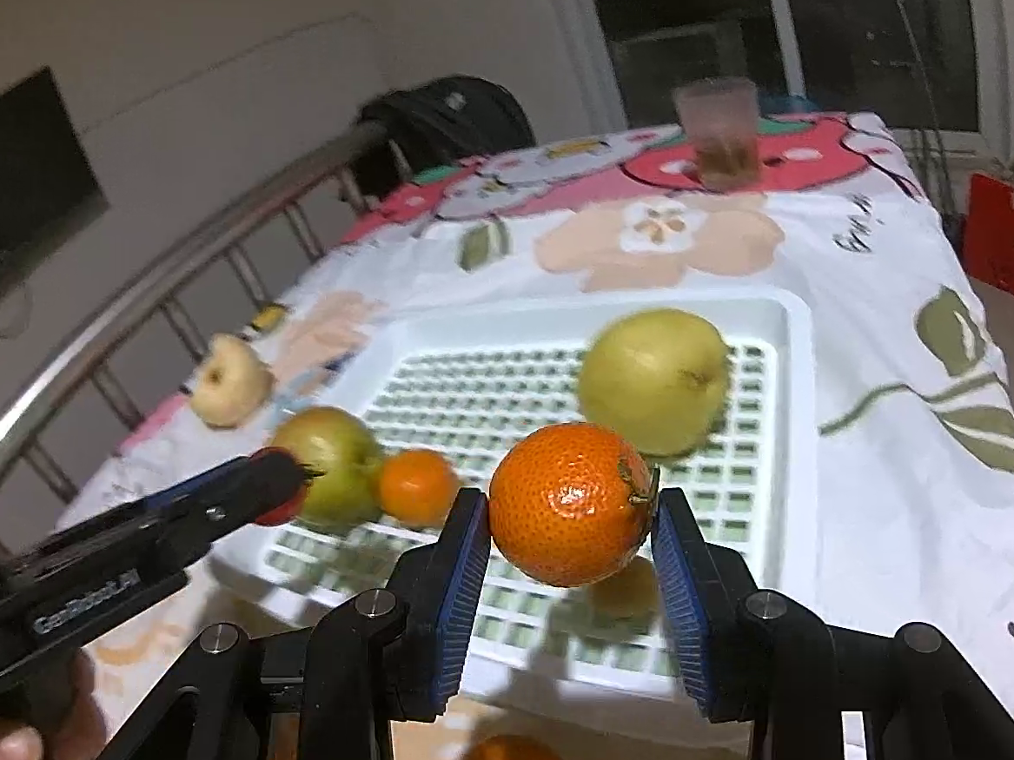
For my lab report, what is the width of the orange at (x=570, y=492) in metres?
0.035 metres.

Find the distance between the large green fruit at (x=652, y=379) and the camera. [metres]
0.223 metres.

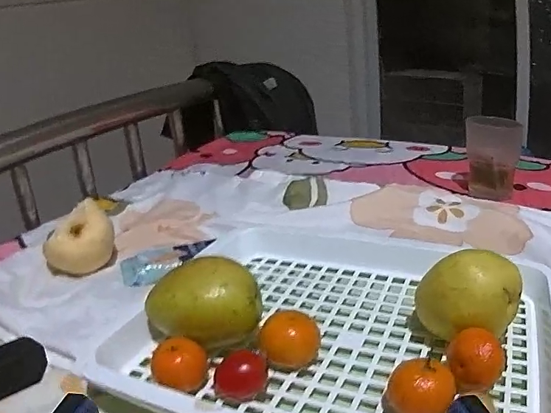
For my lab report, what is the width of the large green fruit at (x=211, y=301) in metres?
0.076 metres.

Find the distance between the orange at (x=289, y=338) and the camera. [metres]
0.287 metres.

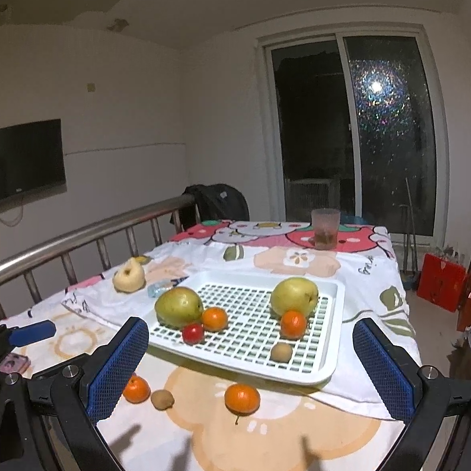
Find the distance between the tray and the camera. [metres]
0.326 metres.

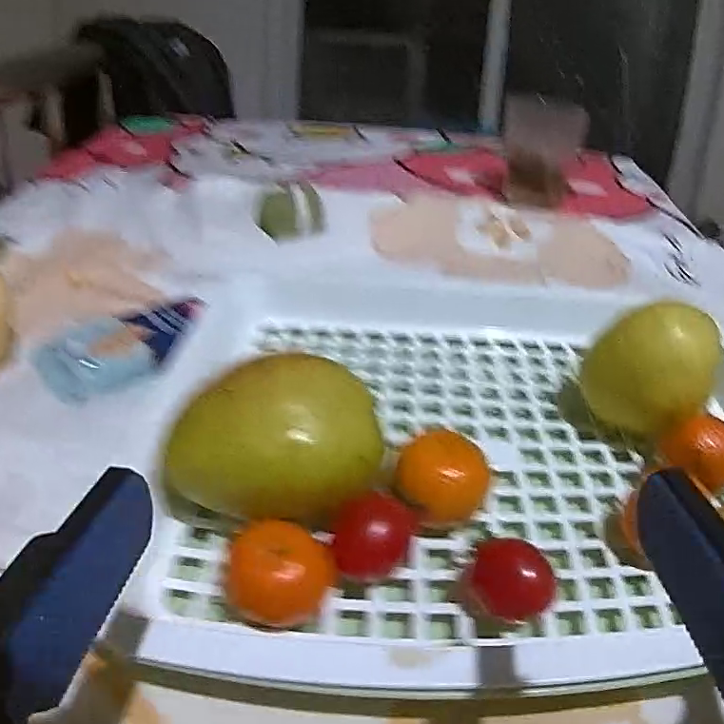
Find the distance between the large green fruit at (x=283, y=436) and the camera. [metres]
0.188 metres.

